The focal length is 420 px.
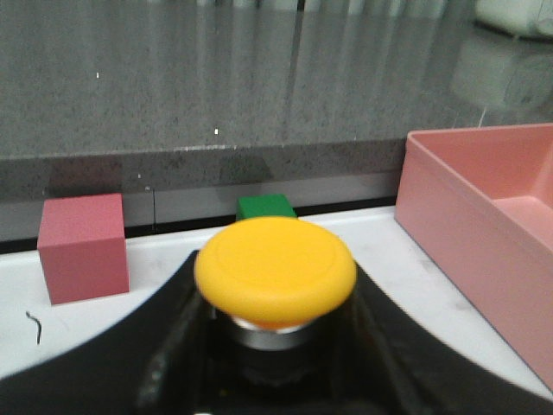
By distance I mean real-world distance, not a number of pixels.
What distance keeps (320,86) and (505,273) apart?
12.91 inches

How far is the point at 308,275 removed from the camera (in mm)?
94

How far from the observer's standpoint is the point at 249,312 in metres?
0.09

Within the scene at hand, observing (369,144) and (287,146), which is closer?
(287,146)

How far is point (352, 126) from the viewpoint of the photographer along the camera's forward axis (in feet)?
1.53

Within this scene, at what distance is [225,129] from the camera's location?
0.43 meters

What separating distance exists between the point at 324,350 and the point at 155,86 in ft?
1.50

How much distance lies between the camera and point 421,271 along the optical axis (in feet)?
1.39

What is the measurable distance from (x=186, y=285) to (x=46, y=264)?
27.3 centimetres

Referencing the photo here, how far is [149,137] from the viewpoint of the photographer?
1.292ft

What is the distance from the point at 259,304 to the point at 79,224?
0.29 meters

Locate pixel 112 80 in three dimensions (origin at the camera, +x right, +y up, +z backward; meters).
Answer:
(-0.193, 0.126, -0.500)

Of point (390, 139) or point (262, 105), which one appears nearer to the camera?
point (390, 139)

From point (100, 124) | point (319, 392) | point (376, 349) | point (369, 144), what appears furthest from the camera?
point (369, 144)

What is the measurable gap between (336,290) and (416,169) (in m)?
0.37

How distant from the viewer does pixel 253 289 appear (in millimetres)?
90

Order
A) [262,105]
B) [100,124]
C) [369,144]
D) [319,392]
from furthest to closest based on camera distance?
1. [262,105]
2. [369,144]
3. [100,124]
4. [319,392]

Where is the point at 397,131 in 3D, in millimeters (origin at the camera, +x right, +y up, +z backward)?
(132, 62, -470)

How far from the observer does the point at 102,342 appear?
0.233 feet

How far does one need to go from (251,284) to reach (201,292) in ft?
0.04

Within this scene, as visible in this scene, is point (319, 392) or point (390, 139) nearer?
point (319, 392)

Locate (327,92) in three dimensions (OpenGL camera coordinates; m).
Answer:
(0.066, 0.124, -0.552)

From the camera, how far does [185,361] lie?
0.255 feet
